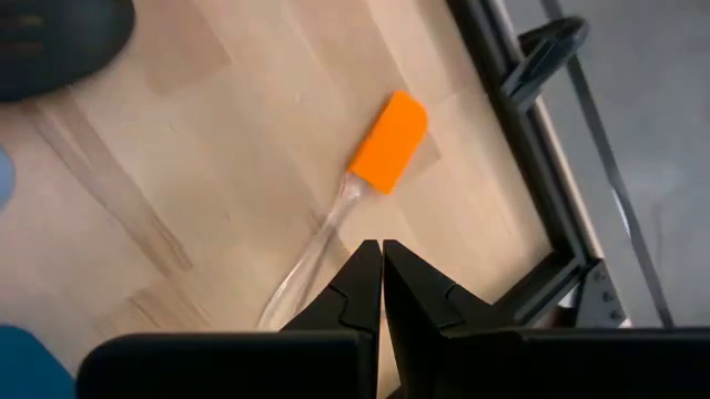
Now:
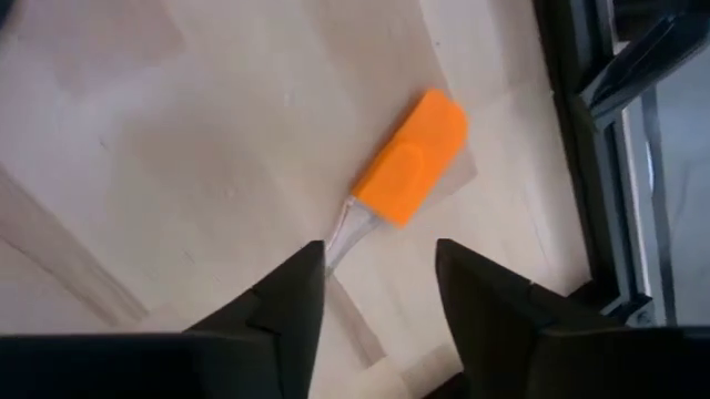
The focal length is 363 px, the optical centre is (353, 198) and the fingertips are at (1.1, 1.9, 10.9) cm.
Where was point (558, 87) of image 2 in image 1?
[489, 89]
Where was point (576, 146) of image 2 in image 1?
[511, 131]
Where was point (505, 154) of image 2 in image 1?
[459, 141]
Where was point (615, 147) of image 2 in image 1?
[539, 130]
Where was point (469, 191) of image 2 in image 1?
[438, 170]
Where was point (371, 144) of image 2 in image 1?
[358, 132]
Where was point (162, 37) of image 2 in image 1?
[216, 58]
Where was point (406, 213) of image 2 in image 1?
[390, 181]
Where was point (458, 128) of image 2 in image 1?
[421, 118]
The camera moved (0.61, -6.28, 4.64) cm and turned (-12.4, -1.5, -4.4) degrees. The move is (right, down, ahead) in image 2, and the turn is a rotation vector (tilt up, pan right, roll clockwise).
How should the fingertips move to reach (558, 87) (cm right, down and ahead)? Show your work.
In image 1: (489, 89)
Lens distortion: small
With the camera's turn undone = (489, 89) rotated by (12.4, 1.5, 4.4) degrees = (525, 7)
Shift in y = 7 - 87 = -80 px
Pixels from centre = 7 - 198 = -191 px
Depth = (focal length * move down - pixels from centre * move ahead) / shift = (363 * (-6.28) - (-191) * 4.64) / (-80) = (-2279.64 - (-886.24)) / (-80) = -1393.4 / (-80) = 17.4 cm
Right of the camera: about 10.0 cm
Down from the camera: about -5.4 cm
Offset = (right, down, depth) - fingertips = (10.0, -5.4, 17.4) - (1.1, 1.9, 10.9) = (8.9, -7.3, 6.5) cm
Between the fingers? no
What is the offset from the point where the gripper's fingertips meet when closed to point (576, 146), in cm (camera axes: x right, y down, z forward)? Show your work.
In image 1: (511, 131)
Lens distortion: small
With the camera's turn undone = (511, 131) rotated by (12.4, 1.5, 4.4) degrees = (541, 58)
Shift in y = 58 - 146 = -88 px
Pixels from centre = 58 - 198 = -140 px
Depth = (focal length * move down - pixels from centre * move ahead) / shift = (363 * (-6.28) - (-140) * 4.64) / (-88) = (-2279.64 - (-649.6)) / (-88) = -1630.04 / (-88) = 18.5 cm
Right of the camera = (x - centre x) * depth / focal length = (576 - 353) * 18.5 / 363 = 11.4 cm
Down from the camera = (y - centre y) * depth / focal length = (146 - 198) * 18.5 / 363 = -2.7 cm
Offset = (right, down, depth) - fingertips = (11.4, -2.7, 18.5) - (1.1, 1.9, 10.9) = (10.3, -4.6, 7.6) cm
Between the fingers? no
